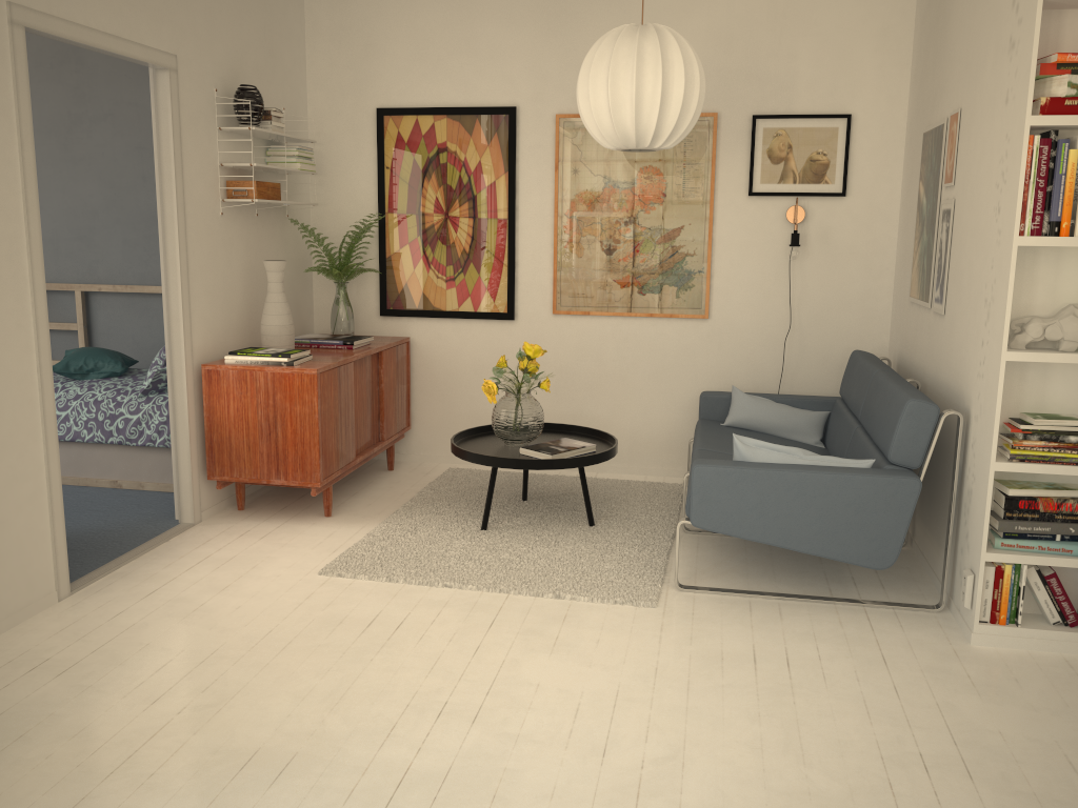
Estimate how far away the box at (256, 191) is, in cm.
444.1
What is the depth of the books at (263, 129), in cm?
447.8
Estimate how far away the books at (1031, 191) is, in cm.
294.1
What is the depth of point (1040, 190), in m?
2.915
